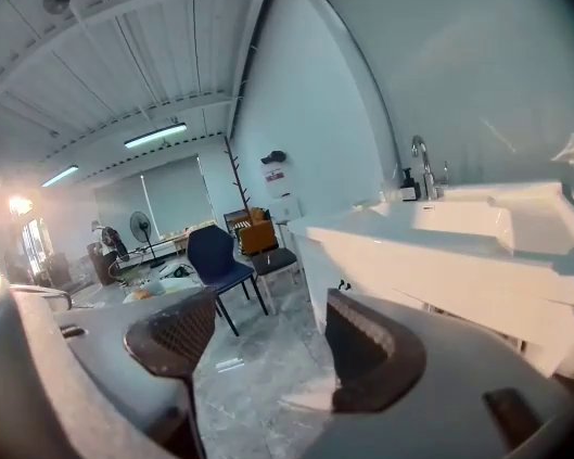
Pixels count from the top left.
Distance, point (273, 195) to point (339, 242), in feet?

4.5 feet

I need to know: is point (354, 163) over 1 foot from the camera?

yes

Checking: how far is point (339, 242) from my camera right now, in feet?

1.8 feet

